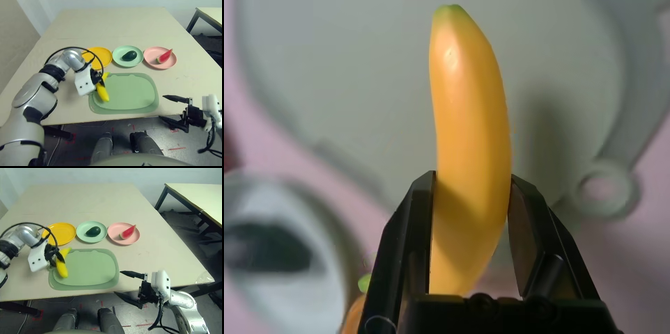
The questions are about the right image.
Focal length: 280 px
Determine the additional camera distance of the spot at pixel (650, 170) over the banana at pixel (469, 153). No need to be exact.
Along the optical axis, the spot at pixel (650, 170) is offset behind the banana at pixel (469, 153) by 42 mm.
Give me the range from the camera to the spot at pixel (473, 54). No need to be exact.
The z-distance from the camera to the spot at pixel (473, 54) is 95 mm.
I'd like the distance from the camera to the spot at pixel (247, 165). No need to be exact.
The camera depth at the spot at pixel (247, 165) is 292 mm.
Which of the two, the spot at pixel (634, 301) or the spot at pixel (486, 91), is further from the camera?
Of the spot at pixel (634, 301) and the spot at pixel (486, 91), the camera is farther from the spot at pixel (634, 301).
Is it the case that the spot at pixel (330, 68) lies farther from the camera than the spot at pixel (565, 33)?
Yes
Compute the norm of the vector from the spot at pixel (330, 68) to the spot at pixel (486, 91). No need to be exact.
The real-world distance between the spot at pixel (330, 68) and the spot at pixel (486, 91) is approximately 167 mm.
